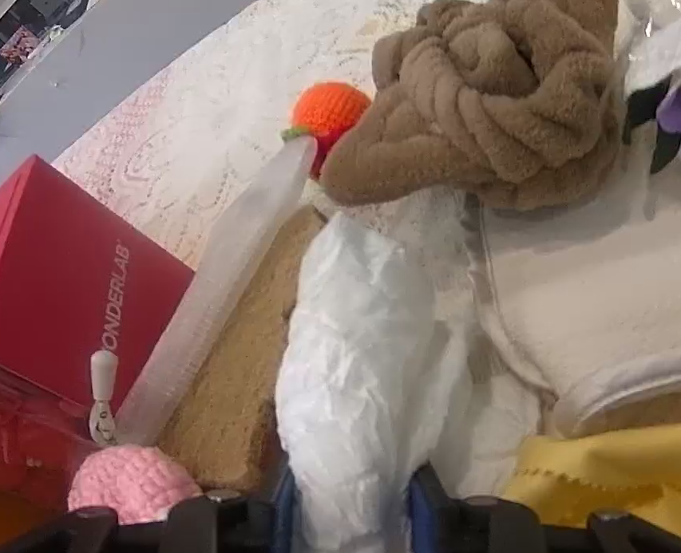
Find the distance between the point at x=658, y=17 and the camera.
168mm

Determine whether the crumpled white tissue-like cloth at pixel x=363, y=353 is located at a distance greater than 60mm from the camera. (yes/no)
yes

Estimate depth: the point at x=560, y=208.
212mm

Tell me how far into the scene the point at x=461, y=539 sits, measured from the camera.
87mm

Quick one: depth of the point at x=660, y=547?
70mm

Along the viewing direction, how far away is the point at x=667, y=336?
153mm

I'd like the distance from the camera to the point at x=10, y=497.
271mm

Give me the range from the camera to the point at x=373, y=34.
367mm

